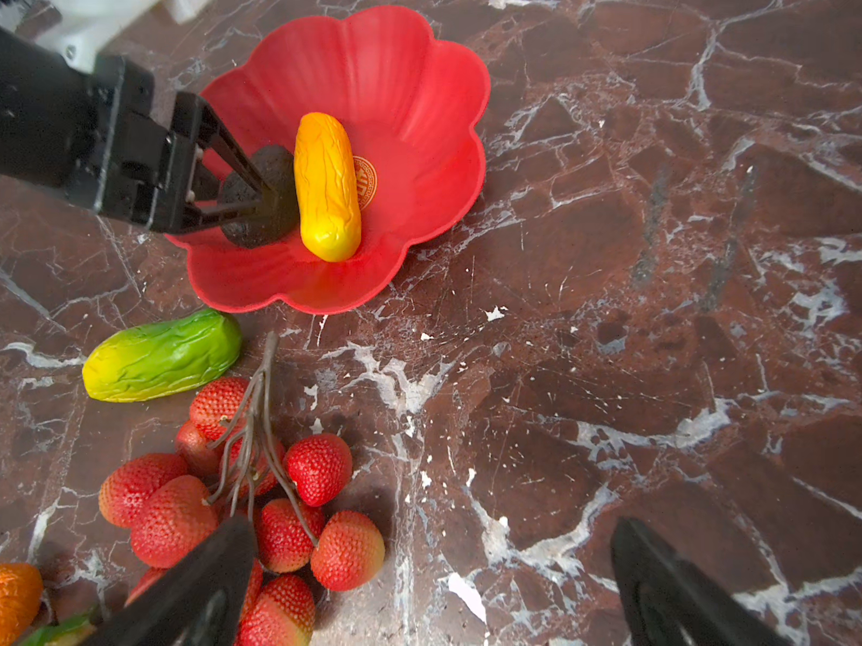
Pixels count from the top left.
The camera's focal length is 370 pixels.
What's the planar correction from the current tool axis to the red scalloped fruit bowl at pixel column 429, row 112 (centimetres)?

0.4 centimetres to the right / 9.8 centimetres up

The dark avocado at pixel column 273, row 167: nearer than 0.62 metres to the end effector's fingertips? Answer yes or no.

yes

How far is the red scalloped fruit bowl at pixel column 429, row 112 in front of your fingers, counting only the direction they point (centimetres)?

around 27.2 centimetres

